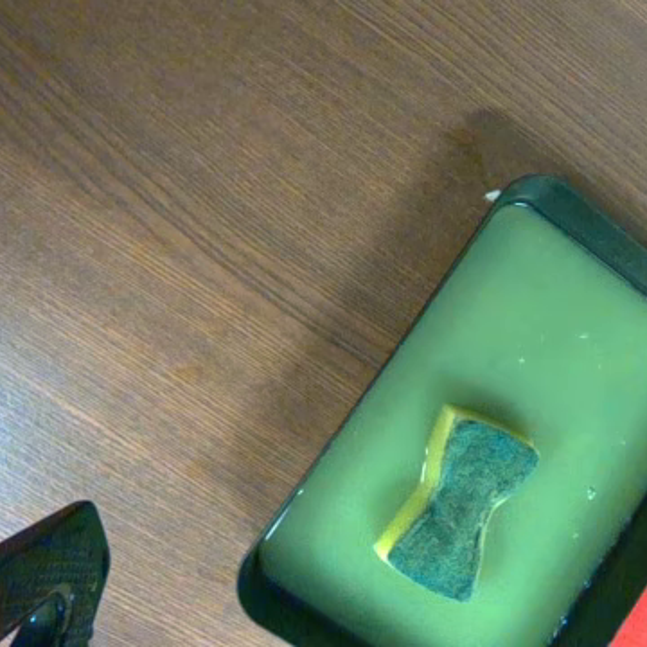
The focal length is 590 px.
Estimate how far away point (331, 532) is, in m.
0.323
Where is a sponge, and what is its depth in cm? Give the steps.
Pixel: (480, 460)
Endpoints: (417, 582), (495, 425)
Apparent size = sqrt((495 - 417)**2 + (582 - 425)**2) = 175 px
Actual size ~ 9.4 cm
Distance = focal length * actual size / apparent size = 590 * 9.4 / 175 = 31.7 cm
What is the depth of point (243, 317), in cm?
32.2
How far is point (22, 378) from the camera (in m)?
0.305
